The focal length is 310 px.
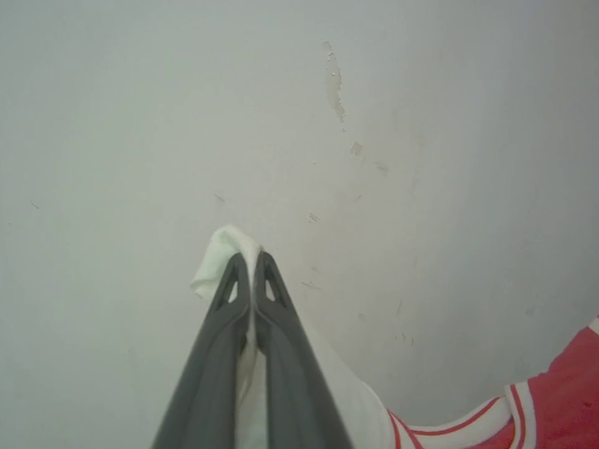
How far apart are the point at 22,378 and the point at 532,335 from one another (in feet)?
2.459

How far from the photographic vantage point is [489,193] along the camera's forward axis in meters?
0.454

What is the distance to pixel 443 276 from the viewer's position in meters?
0.464

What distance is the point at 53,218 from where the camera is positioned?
0.993 feet

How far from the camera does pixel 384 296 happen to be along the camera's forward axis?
0.444 metres

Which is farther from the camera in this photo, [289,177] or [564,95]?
[564,95]

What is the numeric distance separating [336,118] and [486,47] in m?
0.225

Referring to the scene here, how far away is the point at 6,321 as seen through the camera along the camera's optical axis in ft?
1.023

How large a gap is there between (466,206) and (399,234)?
0.347ft

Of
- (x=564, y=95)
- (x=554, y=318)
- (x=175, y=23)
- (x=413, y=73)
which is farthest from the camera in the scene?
(x=554, y=318)

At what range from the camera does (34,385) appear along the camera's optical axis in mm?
339

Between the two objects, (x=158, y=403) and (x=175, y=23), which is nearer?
(x=175, y=23)

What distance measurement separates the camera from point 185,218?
0.344 metres

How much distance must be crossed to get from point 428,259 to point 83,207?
43.9cm

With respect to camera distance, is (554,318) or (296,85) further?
(554,318)

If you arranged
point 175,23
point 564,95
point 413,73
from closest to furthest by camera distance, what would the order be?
point 175,23
point 413,73
point 564,95

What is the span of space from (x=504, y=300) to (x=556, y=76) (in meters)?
0.331

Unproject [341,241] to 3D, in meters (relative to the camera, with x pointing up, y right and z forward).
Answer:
(-0.021, 0.053, 0.407)

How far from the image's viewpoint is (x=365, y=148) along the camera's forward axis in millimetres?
390

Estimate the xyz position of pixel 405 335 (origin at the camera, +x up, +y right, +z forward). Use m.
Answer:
(-0.162, 0.152, 0.471)

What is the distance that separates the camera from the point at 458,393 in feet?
1.755

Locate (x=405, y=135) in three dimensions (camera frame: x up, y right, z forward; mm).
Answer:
(112, 132, 402)

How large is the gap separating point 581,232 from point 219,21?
612 millimetres
